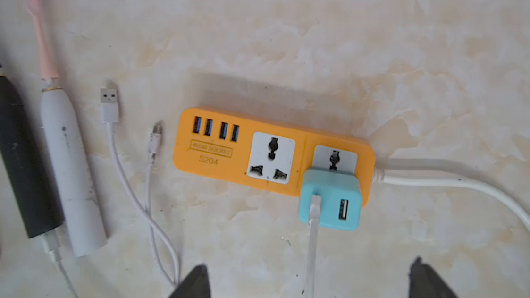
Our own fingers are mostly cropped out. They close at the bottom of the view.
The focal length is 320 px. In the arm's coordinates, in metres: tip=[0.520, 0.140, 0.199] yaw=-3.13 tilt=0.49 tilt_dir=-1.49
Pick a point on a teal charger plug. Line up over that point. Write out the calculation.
Teal charger plug: pixel (338, 191)
Where the gripper would land: (319, 200)
Offset right in the image ≈ 0.012 m
Offset up in the image ≈ 0.005 m
Image right, in the arm's axes = (cos(yaw), sin(yaw)) = (cos(-3.13), sin(-3.13)) = (-1.000, -0.012)
Image up, in the arm's axes = (-sin(yaw), cos(yaw)) = (0.012, -1.000)
Move = offset right × image right + offset up × image up = 0.012 × (-1.000, -0.012) + 0.005 × (0.012, -1.000) = (-0.012, -0.005) m
Goal = tip + move = (0.520, 0.140) + (-0.012, -0.005) = (0.508, 0.135) m
Distance to move = √((-0.012)² + (-0.005)²) = 0.013 m
Lined up already (within 0.02 m)? 0.013 < 0.02, so yes
